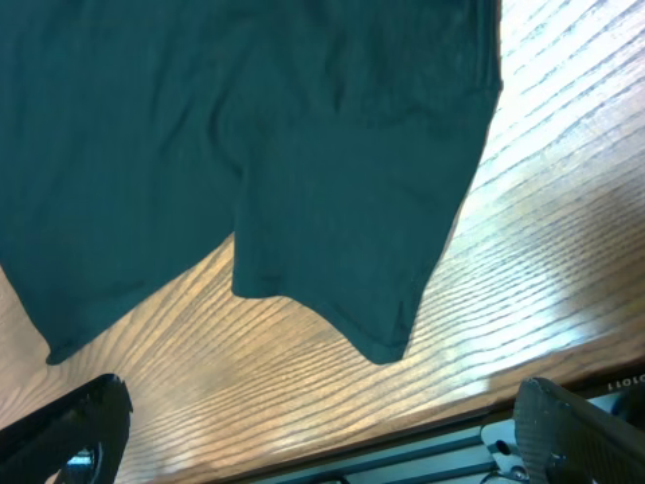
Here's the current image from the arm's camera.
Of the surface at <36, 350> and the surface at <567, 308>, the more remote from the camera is the surface at <36, 350>.
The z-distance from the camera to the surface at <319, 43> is two hundred seventy-three millimetres.
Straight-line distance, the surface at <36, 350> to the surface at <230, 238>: three hundred seventy-nine millimetres.
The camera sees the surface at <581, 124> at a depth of two hundred twenty-five millimetres.
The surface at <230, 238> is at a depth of three hundred fifty-six millimetres.
